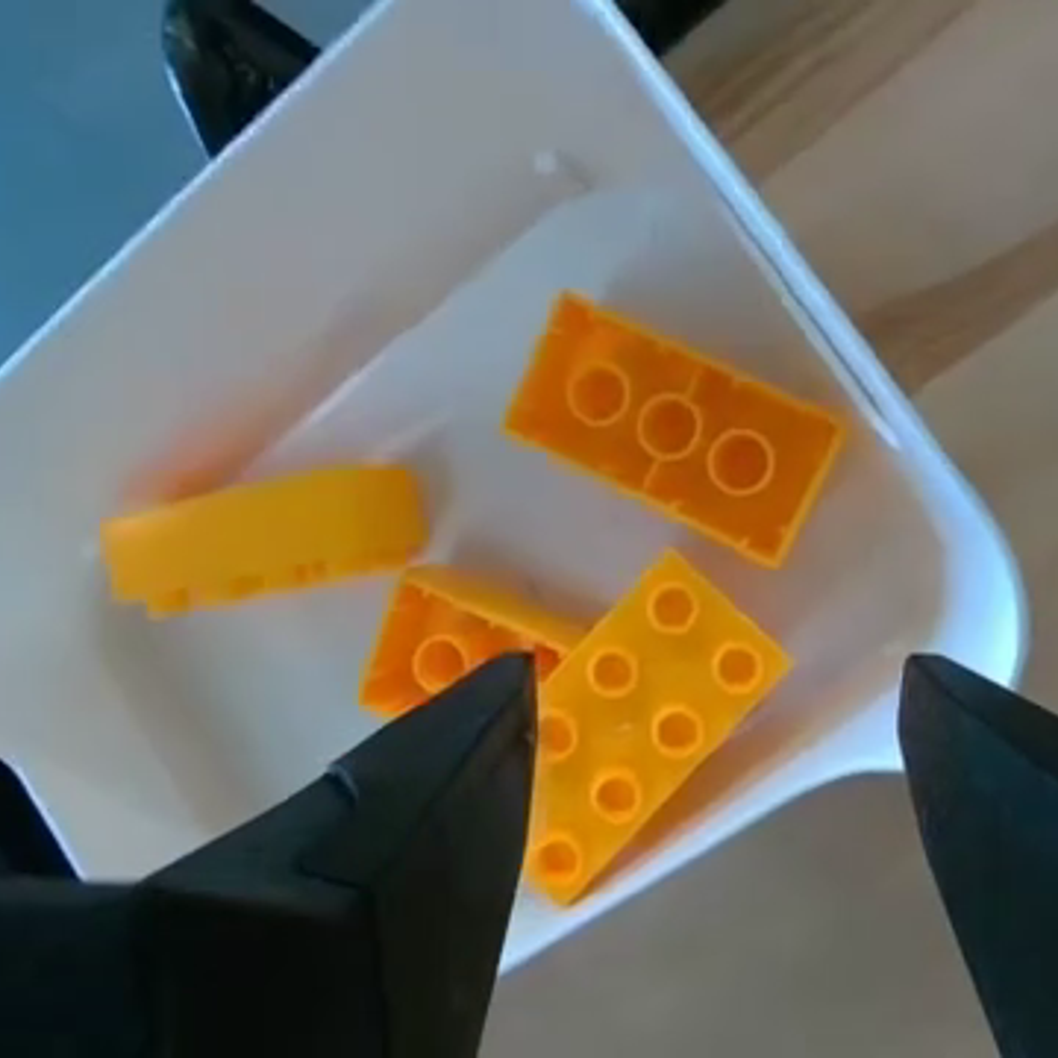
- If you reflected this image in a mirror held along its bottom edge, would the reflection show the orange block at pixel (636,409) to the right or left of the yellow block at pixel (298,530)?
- Right.
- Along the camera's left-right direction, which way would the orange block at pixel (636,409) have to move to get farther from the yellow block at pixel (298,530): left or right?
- Right.
